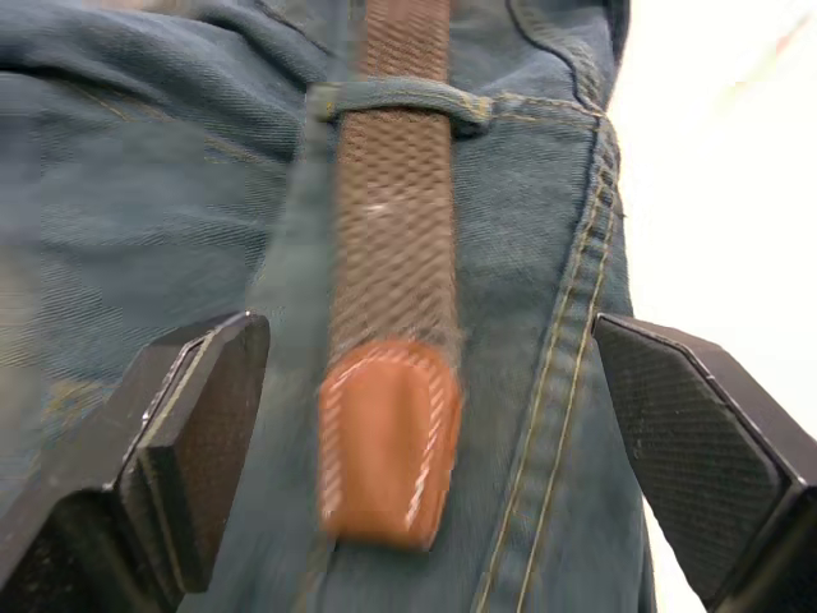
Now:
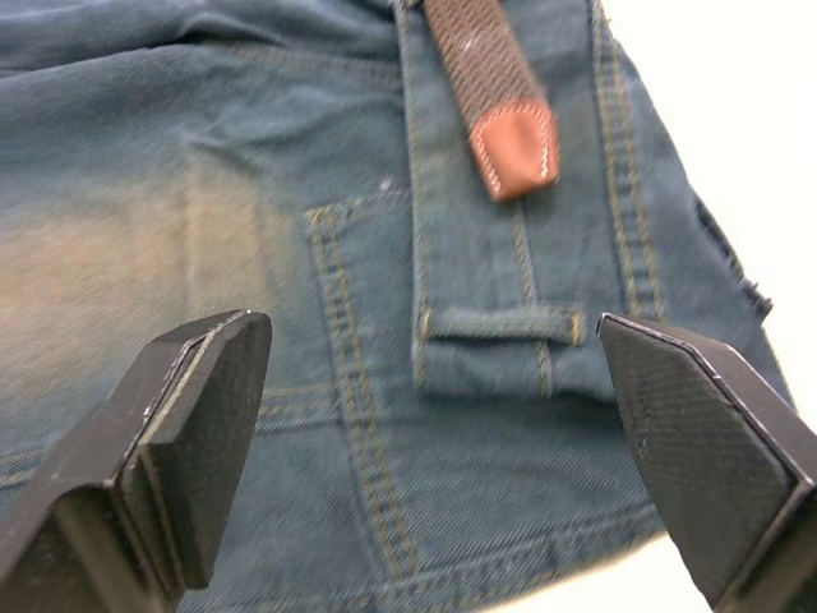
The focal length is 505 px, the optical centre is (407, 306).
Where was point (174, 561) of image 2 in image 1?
on the gripper
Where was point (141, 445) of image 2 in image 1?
on the gripper
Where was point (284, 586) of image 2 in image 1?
out of view
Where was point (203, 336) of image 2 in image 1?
on the gripper
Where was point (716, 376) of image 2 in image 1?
on the gripper
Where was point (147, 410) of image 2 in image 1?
on the gripper
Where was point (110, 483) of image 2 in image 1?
on the gripper
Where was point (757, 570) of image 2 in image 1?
on the gripper
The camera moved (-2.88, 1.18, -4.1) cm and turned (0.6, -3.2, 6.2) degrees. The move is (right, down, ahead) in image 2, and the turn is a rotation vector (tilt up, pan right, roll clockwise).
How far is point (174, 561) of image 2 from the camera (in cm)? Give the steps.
In image 1: it moves with the camera, so can't triangulate
Depth by eye ≈ 6.7 cm
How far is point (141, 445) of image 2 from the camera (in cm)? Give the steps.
In image 1: it moves with the camera, so can't triangulate
Depth by eye ≈ 6.0 cm
